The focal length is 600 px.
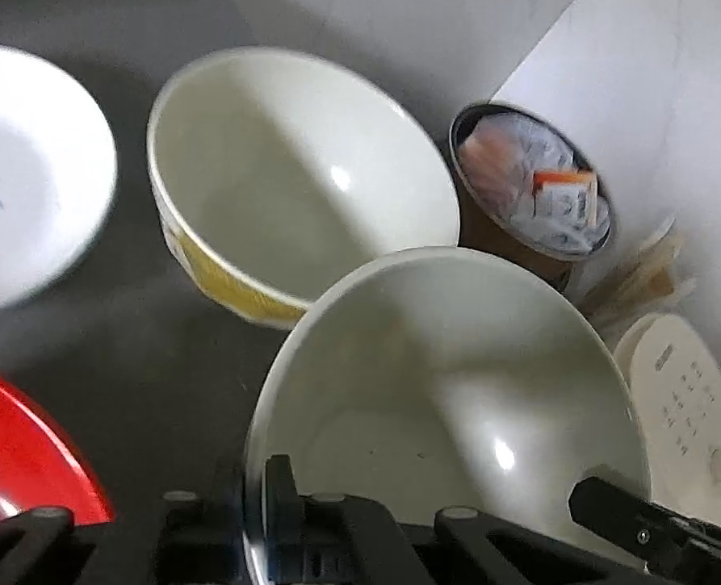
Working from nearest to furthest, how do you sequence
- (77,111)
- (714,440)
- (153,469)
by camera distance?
(153,469), (77,111), (714,440)

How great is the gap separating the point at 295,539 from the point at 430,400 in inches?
4.92

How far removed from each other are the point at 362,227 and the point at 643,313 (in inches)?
19.70

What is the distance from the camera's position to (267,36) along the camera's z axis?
0.605 metres

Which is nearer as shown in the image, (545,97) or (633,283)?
(633,283)

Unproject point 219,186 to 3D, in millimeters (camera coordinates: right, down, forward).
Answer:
(-79, -61, 330)

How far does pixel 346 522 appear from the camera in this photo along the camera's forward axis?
9.6 cm

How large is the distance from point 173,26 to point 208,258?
10.05 inches

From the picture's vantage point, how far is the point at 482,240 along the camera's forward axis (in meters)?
0.668

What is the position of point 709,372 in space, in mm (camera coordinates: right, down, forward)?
(343, 70, 510)

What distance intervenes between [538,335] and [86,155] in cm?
23.1

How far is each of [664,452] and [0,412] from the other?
443 mm

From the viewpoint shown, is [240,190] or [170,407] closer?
[170,407]

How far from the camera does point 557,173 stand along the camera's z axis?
0.686 meters

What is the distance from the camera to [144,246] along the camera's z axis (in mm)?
299

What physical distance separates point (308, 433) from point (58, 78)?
0.781 feet

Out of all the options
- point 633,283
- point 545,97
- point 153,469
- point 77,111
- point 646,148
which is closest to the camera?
point 153,469

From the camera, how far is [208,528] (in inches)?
3.85

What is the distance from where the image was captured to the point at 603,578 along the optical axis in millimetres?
75

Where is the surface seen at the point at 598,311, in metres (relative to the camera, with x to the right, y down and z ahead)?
(0.316, 0.022, 0.748)

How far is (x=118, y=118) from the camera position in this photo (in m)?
0.331

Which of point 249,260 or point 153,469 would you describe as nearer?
point 153,469

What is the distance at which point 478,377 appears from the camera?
8.63 inches
